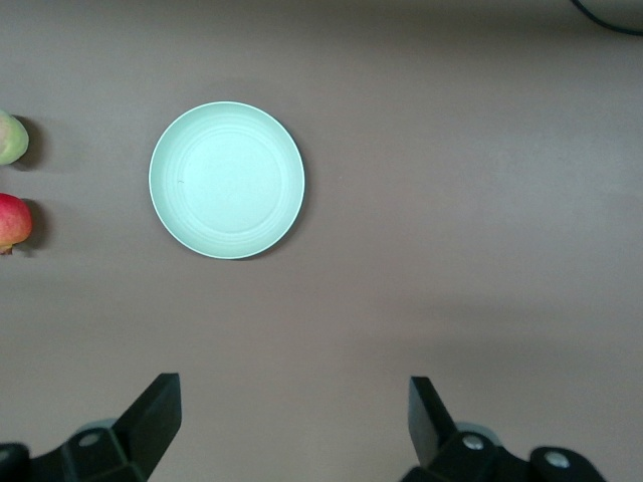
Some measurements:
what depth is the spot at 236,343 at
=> 24.1in.
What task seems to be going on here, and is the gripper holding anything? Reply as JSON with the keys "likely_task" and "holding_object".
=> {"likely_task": "possibly picking up an item and placing it on the surface or a dish", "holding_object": false}
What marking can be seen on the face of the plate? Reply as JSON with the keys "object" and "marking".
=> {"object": "plate", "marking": "faint concentric circular rings"}
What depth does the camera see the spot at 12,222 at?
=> 21.3in.
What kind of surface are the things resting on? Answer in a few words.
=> A plain, smooth greyish-beige surface
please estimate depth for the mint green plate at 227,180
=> 23.0in.
